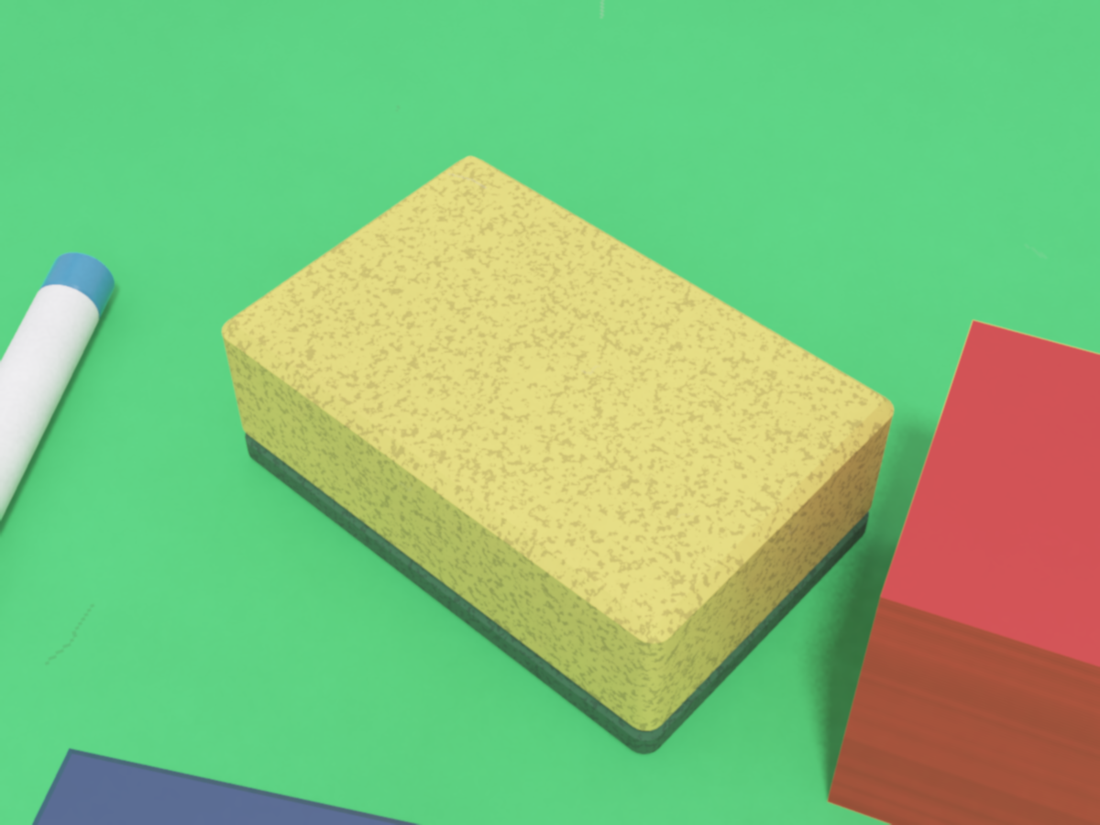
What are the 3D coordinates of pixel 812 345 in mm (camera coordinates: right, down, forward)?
(50, -13, 308)

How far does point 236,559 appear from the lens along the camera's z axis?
274mm

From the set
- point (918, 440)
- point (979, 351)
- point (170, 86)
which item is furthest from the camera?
point (170, 86)

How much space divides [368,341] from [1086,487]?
113mm

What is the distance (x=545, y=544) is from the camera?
0.769 feet

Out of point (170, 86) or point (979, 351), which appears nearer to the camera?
point (979, 351)

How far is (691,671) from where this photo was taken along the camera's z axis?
0.242 meters

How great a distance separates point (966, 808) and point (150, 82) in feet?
0.780

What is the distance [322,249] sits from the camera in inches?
12.82

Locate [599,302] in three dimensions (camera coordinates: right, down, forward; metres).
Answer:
(0.008, -0.018, 0.268)

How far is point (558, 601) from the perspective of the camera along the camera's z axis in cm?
23.6

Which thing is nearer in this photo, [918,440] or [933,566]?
[933,566]

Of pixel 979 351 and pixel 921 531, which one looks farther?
pixel 979 351

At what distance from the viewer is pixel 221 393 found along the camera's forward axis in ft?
0.983

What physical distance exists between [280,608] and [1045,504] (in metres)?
0.124

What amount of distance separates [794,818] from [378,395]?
9.1cm

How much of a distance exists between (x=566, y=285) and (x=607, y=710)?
0.071 metres

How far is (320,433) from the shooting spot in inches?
10.26

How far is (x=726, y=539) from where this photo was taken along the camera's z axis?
23.5 cm

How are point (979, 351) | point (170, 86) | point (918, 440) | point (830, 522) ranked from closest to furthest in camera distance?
1. point (979, 351)
2. point (830, 522)
3. point (918, 440)
4. point (170, 86)

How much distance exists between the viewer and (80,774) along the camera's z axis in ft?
0.604

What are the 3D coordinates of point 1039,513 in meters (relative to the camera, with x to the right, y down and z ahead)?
(0.064, 0.013, 0.213)
